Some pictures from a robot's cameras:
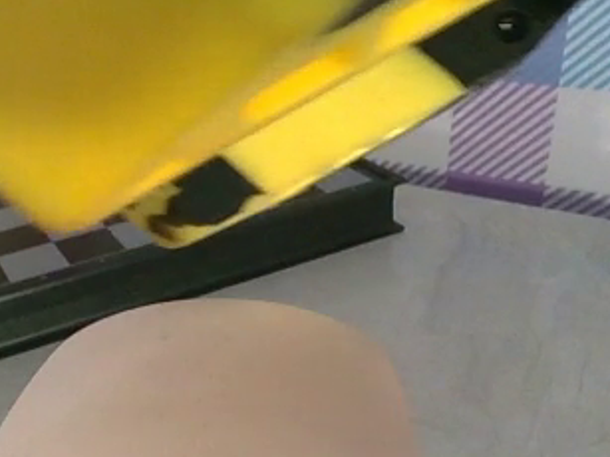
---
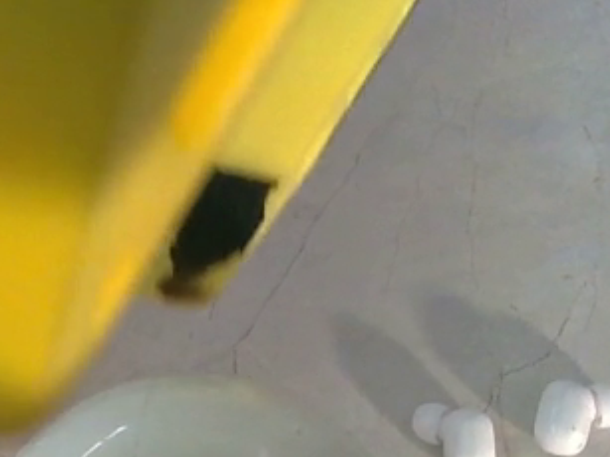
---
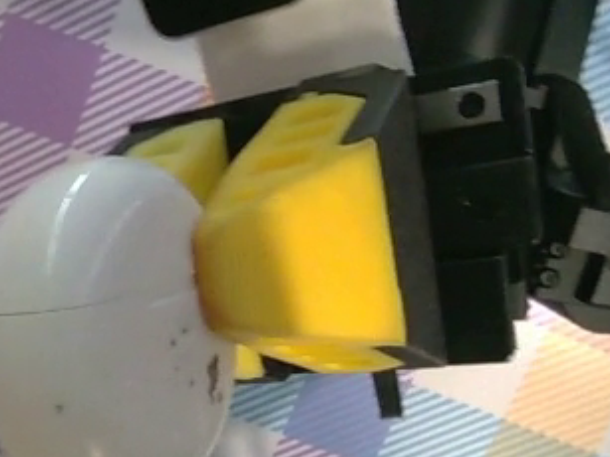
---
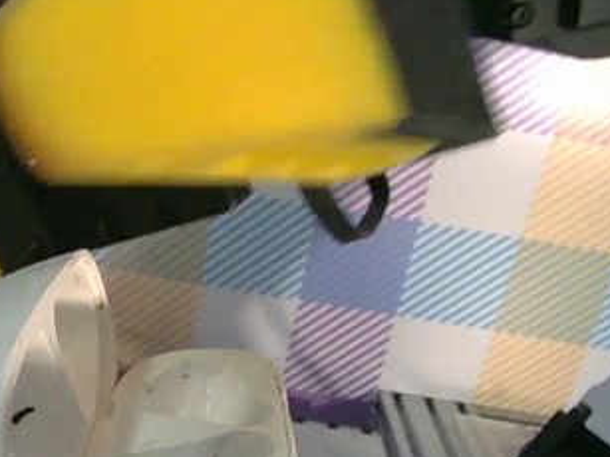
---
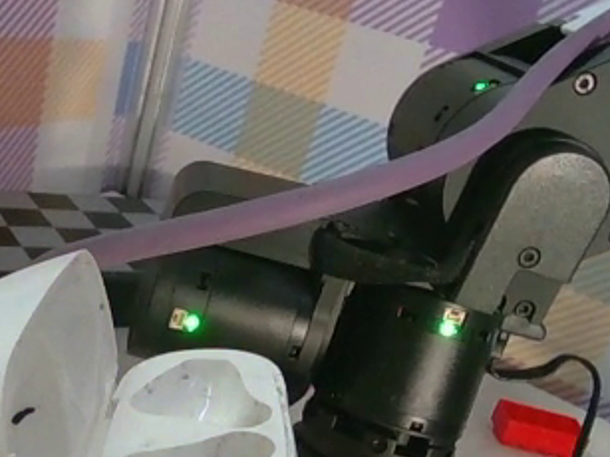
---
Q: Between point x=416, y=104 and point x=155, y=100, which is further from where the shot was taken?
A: point x=155, y=100
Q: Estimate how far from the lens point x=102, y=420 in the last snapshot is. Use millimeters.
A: 78
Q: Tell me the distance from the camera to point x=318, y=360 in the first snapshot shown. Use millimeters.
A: 81
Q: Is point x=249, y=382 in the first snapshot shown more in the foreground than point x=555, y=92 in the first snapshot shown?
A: yes
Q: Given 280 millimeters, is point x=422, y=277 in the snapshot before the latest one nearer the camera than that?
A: no
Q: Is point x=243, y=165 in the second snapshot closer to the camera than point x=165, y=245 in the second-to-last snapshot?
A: yes
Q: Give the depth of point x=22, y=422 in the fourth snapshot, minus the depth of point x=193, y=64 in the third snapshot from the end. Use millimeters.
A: -592
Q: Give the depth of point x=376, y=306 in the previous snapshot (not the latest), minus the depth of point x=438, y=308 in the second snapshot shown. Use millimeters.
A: 444
